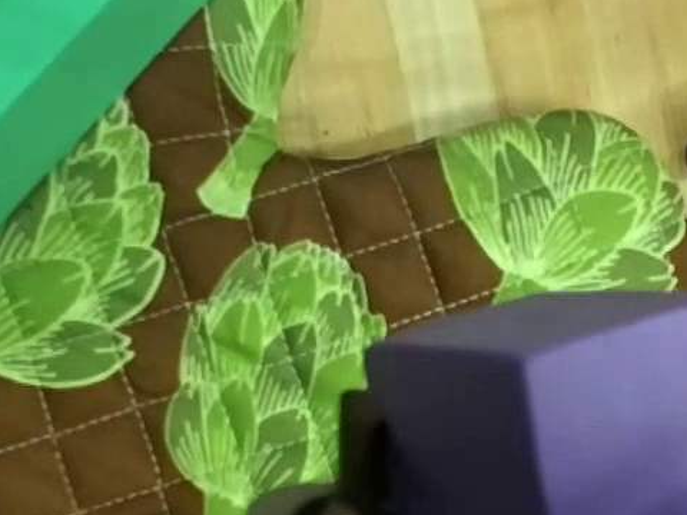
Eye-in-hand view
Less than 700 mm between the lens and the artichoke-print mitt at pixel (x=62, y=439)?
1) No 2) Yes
2
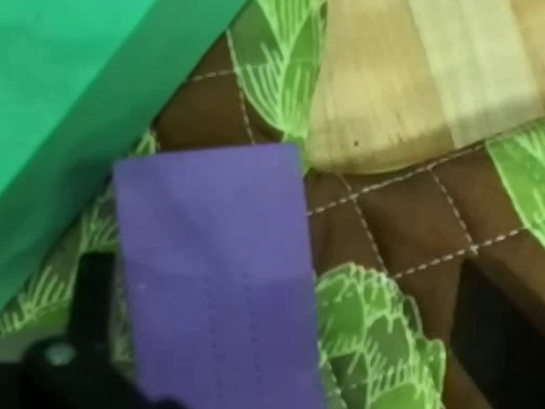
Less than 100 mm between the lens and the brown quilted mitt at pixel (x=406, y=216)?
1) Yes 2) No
2
